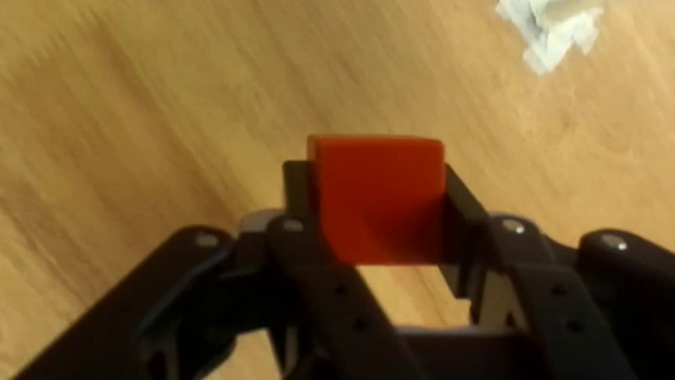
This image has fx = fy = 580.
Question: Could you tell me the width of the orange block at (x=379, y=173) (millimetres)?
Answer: My estimate is 32 mm.

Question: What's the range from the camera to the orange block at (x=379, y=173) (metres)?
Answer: About 0.149 m from the camera.

